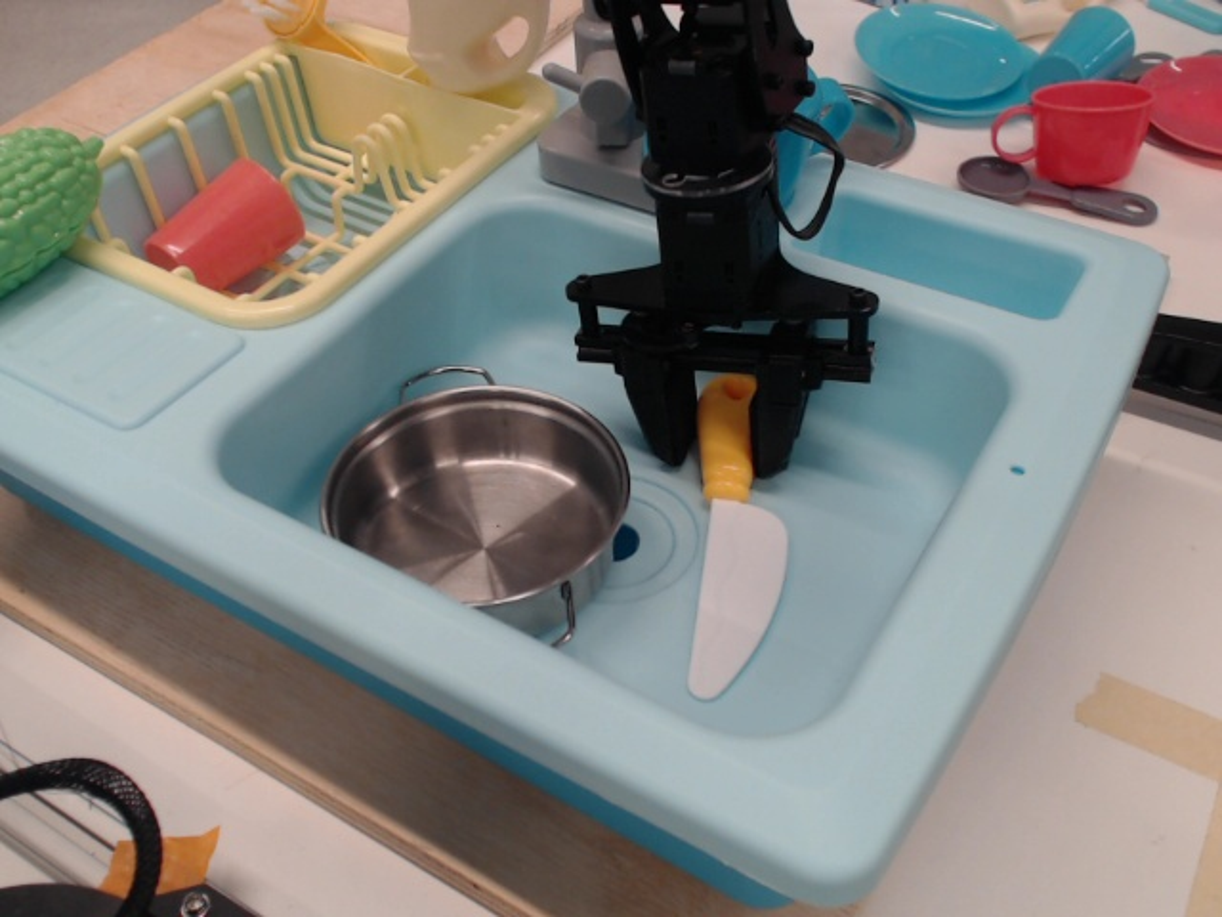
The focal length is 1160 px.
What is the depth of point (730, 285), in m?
0.36
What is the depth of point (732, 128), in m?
0.33
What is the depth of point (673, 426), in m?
0.41
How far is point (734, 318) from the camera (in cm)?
36.8
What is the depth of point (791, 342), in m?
0.37
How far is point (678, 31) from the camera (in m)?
0.35
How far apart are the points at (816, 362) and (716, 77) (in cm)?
10.0
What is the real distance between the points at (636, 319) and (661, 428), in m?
0.04
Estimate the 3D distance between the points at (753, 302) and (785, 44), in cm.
7.8
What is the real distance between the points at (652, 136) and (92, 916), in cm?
24.9
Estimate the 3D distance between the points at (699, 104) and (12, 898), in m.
0.27
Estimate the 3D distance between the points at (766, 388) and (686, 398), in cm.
5.0
